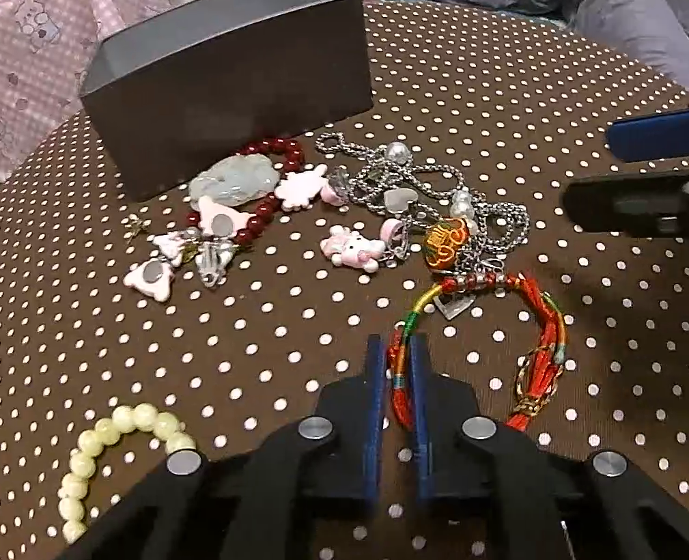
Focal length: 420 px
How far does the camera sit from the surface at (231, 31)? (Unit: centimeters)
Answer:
The depth is 15.7 cm.
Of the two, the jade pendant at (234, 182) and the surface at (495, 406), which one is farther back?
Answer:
The jade pendant at (234, 182) is the farther one.
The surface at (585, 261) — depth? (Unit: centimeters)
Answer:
I'd say 14.2 cm.
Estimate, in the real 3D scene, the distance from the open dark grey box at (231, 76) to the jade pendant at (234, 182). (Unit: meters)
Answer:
Looks like 0.050 m.
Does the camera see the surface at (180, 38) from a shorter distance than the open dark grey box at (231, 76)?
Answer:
Nope
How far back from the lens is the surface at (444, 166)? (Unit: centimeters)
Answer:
Approximately 18.1 cm.
